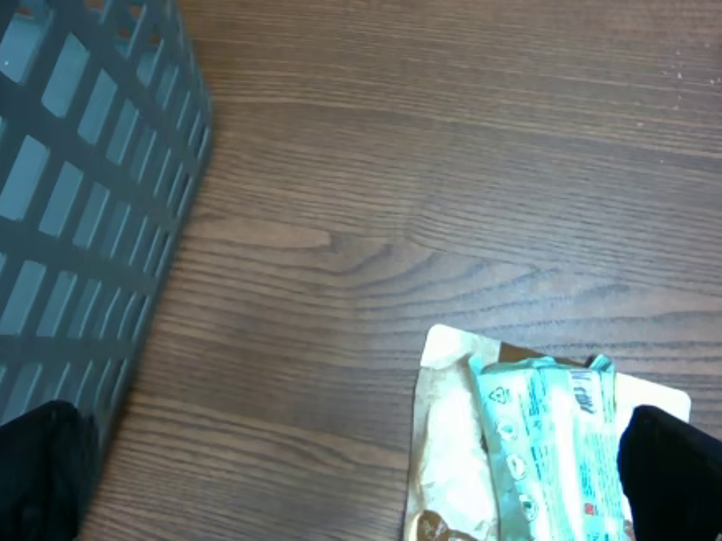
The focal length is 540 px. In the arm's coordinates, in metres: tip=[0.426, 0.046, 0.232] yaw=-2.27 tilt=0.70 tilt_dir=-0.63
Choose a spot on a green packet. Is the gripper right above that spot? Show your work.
Green packet: at (548, 401)
Spot straight below the gripper: (365, 395)
Offset right in the picture: about 0.099 m
Offset up in the picture: about -0.001 m
Picture right, in the arm's axes = (cos(yaw), sin(yaw)) = (cos(-2.27), sin(-2.27)) = (-0.644, -0.765)
Picture up, in the arm's axes = (-sin(yaw), cos(yaw)) = (0.765, -0.644)
Move = offset right * picture right + offset up * picture up = 0.099 * (-0.644, -0.765) + (-0.001) * (0.765, -0.644) = (-0.065, -0.075) m
Goal = tip + move = (0.426, 0.046) + (-0.065, -0.075) = (0.361, -0.029) m
Length of the move = sqrt((-0.065)^2 + (-0.075)^2) = 0.099 m
Lined up (within 0.02 m)? 0.099 >= 0.02, so no
